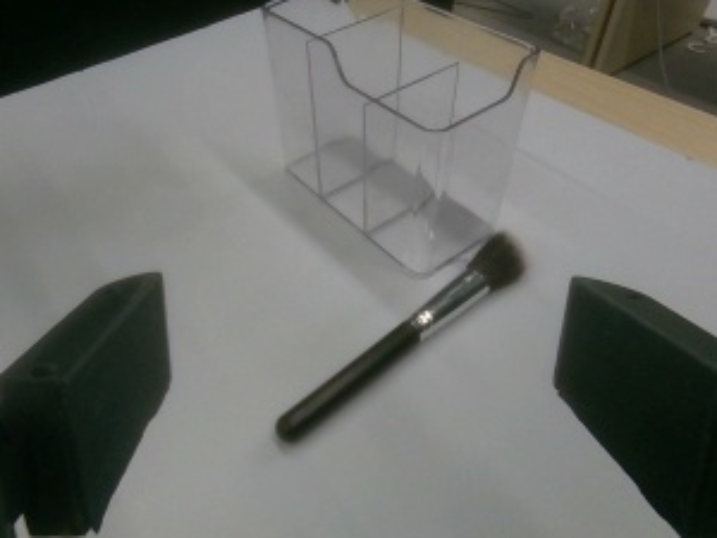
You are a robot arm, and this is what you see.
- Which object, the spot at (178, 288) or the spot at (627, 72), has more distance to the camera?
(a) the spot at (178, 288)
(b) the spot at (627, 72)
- (b)
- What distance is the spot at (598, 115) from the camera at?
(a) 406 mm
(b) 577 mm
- (a)
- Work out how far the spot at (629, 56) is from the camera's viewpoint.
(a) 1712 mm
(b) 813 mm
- (a)
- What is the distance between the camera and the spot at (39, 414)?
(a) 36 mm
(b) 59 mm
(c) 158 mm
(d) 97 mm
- (b)
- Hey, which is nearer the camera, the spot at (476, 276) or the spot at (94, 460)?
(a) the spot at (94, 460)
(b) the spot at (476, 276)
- (a)
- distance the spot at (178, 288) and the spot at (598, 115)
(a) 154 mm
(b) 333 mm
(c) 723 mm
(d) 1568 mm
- (b)
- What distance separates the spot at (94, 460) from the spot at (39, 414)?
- 11 mm
